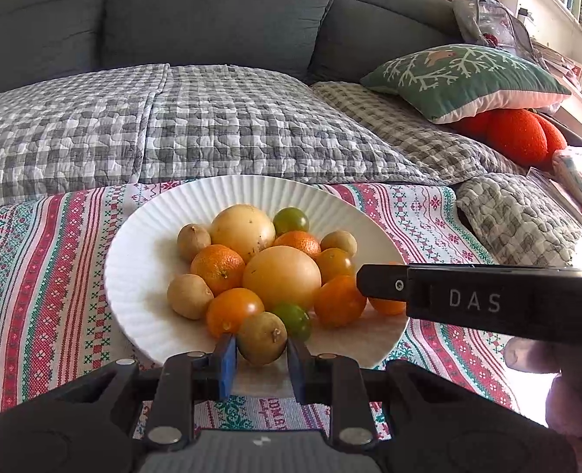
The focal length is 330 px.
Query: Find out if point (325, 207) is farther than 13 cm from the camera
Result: yes
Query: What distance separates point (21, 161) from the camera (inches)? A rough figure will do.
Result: 10 in from the camera.
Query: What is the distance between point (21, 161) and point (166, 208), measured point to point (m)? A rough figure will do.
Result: approx 0.21 m
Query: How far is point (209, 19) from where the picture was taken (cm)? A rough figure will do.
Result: 65 cm, roughly.
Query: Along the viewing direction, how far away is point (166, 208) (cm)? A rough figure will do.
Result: Roughly 25 cm from the viewpoint.
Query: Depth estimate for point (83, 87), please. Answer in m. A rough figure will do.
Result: Around 0.48 m.
